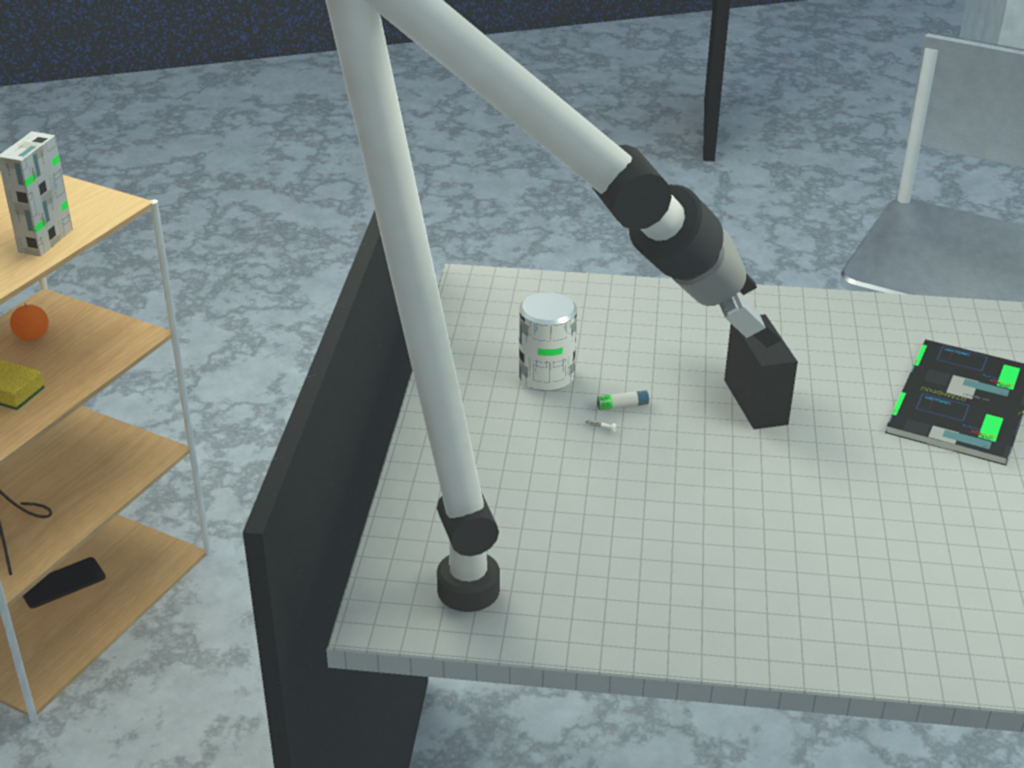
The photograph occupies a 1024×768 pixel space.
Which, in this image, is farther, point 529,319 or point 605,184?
point 529,319

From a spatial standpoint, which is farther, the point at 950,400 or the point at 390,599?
the point at 950,400

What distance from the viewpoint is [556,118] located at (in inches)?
45.72

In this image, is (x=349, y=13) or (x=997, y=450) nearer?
(x=349, y=13)

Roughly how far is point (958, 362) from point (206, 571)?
1620 millimetres

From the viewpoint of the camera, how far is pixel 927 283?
116.25 inches

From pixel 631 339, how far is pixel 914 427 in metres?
0.40

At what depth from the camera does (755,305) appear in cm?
204.1

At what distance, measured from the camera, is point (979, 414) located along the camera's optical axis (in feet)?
5.95

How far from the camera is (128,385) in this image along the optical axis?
3429 mm

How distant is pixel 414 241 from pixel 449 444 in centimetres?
23.4

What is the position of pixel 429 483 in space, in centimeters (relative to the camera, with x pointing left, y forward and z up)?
(9.8, 171.1, -11.8)

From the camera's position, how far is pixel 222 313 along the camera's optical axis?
145.37 inches

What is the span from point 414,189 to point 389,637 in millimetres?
505

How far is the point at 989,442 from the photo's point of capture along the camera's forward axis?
69.48 inches

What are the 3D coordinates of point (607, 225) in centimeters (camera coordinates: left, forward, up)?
(-27.2, 408.6, 45.1)

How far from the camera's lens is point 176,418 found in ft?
10.90
